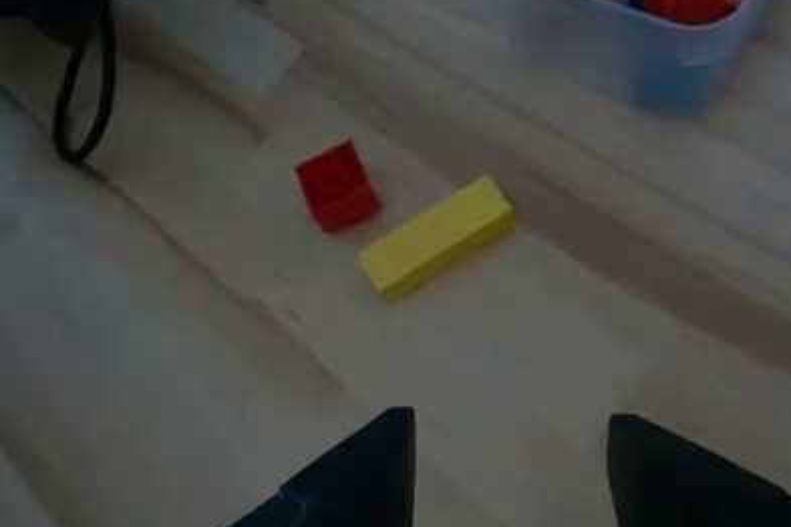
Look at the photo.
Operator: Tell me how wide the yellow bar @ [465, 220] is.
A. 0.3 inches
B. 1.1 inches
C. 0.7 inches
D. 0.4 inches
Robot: B.
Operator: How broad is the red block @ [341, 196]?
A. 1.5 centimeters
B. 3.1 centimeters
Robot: B.
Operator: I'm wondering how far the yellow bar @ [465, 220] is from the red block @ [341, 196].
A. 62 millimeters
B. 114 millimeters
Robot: A.
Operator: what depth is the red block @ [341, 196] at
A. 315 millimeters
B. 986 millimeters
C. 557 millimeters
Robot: A.
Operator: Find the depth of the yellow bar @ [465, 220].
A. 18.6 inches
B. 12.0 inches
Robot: B.
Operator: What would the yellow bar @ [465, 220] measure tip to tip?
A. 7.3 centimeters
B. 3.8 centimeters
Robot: A.
